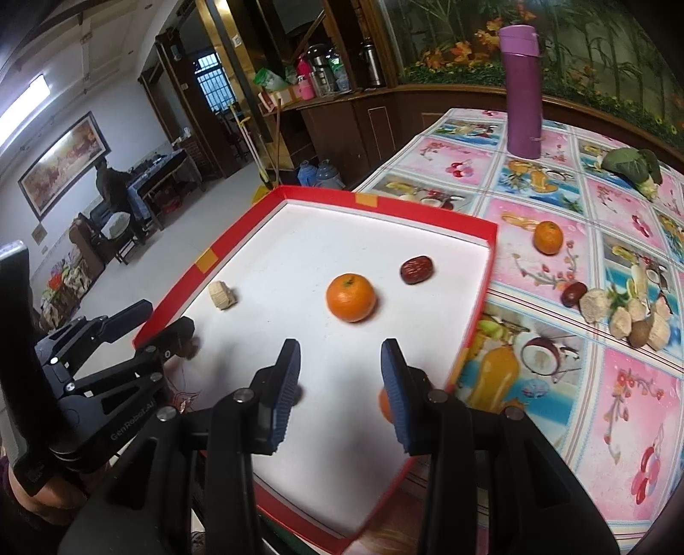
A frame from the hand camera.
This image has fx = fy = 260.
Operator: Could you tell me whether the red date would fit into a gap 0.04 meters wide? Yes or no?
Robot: yes
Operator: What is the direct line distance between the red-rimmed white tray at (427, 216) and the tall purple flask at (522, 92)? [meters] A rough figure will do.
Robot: 0.28 meters
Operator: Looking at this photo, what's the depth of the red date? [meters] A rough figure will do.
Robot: 0.20 meters
